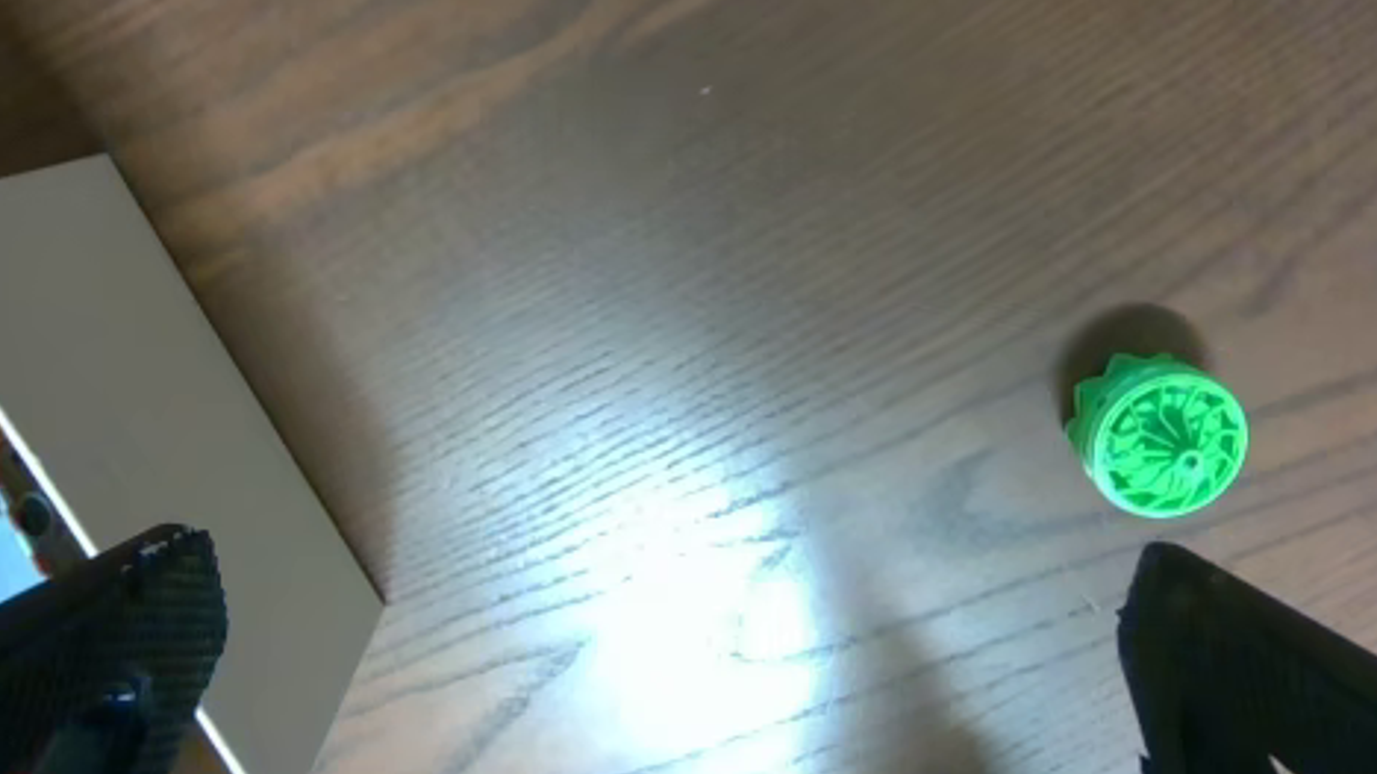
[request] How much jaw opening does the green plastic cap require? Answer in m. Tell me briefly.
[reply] About 0.05 m across.
